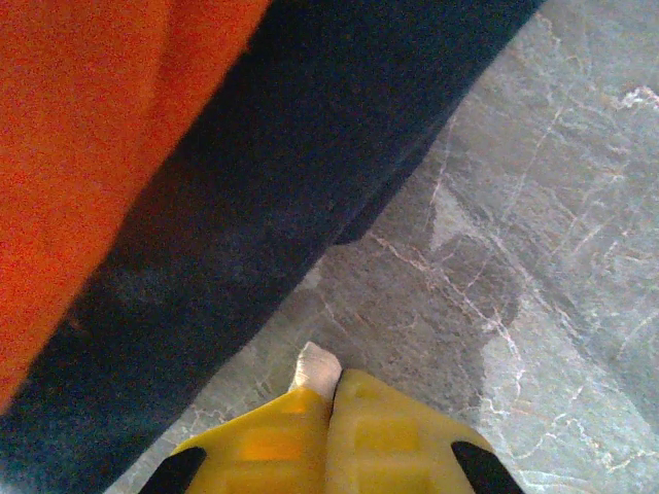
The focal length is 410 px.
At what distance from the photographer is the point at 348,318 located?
0.10 meters

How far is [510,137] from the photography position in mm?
86

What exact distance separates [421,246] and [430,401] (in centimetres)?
3.7

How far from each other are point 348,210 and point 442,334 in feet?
0.17

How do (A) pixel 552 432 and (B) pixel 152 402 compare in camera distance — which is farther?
(A) pixel 552 432

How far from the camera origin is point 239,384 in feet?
0.33

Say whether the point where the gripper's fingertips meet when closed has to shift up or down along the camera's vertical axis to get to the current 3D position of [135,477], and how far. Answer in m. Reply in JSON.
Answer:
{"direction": "down", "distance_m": 0.026}

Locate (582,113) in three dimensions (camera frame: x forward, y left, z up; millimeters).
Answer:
(84, -54, 28)

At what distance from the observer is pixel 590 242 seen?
87 millimetres

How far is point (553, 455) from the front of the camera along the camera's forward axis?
0.305 ft

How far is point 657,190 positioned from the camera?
0.277 ft

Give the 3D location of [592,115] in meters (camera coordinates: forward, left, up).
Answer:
(0.084, -0.056, 0.028)

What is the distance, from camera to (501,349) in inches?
3.60

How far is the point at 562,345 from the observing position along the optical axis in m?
0.09

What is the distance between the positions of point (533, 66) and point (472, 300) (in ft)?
0.17

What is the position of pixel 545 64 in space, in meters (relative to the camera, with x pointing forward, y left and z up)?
(0.084, -0.046, 0.038)

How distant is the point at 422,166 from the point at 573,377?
58mm

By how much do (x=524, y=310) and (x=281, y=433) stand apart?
0.06 metres

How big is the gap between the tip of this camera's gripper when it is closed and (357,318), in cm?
1.9

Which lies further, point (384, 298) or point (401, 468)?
point (384, 298)

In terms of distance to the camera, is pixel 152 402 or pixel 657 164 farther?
pixel 657 164

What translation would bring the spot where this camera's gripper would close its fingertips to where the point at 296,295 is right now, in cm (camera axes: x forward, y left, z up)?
(0.2, 0.8, 2.3)

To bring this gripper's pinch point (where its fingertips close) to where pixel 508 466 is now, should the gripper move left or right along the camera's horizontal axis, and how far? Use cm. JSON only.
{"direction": "right", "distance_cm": 4.2}

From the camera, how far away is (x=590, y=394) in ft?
0.30
